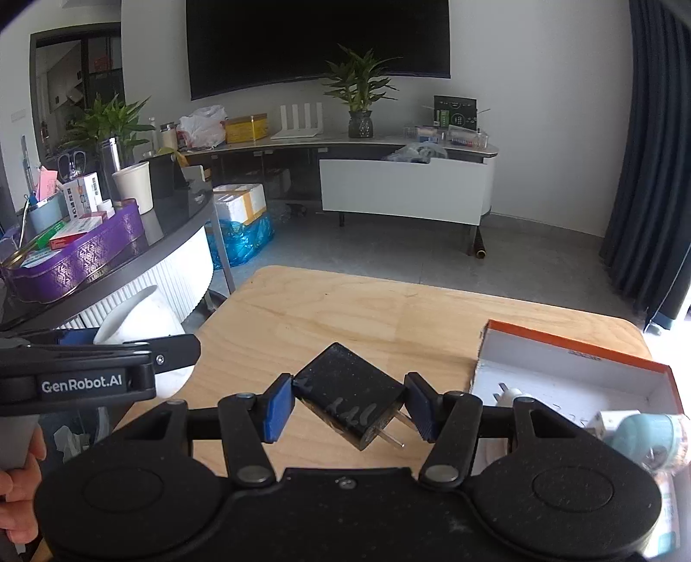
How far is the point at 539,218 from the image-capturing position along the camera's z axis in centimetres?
135.9

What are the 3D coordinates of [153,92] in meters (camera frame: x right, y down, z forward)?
(-1.247, -1.356, 1.454)

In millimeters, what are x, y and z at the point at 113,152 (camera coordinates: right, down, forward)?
(-532, -343, 530)

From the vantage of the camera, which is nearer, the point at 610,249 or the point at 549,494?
the point at 549,494

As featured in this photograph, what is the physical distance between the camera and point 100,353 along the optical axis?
0.306 ft

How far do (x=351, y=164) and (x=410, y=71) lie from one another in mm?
571

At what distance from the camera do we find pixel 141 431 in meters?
0.068

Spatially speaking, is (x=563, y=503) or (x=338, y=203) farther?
(x=338, y=203)

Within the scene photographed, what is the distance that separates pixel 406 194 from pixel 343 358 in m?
1.039

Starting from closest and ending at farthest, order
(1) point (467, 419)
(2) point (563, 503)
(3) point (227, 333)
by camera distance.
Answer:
(2) point (563, 503), (1) point (467, 419), (3) point (227, 333)

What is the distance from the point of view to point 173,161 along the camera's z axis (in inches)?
25.28

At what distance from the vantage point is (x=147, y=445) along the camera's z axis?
58mm

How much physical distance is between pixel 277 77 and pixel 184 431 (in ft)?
5.449

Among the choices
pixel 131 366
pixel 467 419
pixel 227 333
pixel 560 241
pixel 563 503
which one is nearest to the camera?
pixel 563 503

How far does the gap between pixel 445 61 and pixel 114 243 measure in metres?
1.369

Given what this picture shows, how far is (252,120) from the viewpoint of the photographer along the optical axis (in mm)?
1312

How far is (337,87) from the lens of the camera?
3.617 ft

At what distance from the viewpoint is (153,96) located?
1.468m

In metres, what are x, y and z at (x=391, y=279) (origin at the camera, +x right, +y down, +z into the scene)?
(0.156, -0.087, 1.131)

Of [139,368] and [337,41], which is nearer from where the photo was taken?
[139,368]

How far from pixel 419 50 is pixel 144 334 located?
4.794 feet

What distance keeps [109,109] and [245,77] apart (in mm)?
994

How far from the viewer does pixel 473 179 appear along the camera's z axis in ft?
3.169
